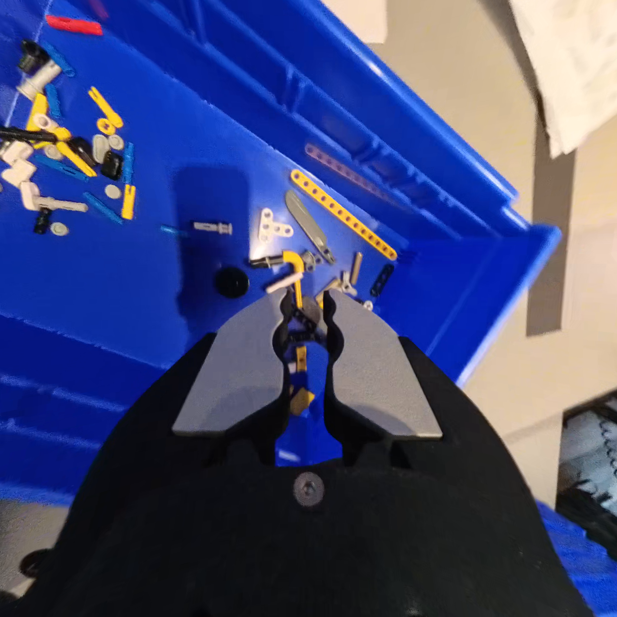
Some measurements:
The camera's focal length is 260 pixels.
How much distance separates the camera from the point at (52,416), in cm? Approx. 12.9 centimetres
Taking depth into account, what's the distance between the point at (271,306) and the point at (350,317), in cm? Approx. 3.4 centimetres
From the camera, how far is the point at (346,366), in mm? Approx. 82 millimetres
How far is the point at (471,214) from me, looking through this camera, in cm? Approx. 14.1 centimetres
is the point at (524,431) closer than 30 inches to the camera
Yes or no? Yes
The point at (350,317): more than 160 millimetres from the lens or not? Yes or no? No
